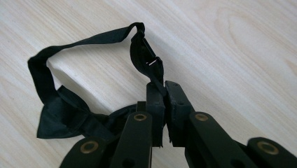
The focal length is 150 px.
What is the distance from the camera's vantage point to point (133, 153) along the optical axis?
0.169 ft

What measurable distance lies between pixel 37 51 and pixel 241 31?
7.92 inches

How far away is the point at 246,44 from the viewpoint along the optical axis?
147mm

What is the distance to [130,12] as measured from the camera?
15.1 centimetres

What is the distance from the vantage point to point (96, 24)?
151 millimetres

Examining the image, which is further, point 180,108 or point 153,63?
point 153,63

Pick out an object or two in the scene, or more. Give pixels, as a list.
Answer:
- black bow tie (61, 117)

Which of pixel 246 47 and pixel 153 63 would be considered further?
pixel 246 47

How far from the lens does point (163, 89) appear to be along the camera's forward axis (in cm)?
9.7

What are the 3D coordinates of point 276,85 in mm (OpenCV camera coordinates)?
(122, 1, 144)

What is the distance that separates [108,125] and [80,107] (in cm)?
2.9

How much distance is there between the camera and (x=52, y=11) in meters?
0.153

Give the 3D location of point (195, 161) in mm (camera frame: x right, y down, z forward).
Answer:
(20, 34, 66)

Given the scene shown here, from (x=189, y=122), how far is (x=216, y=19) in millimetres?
121

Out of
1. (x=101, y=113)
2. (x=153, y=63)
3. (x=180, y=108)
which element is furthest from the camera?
(x=101, y=113)

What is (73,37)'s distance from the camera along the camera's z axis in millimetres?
150

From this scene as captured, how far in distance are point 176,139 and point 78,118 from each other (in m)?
0.079

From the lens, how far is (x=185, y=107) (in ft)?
0.256
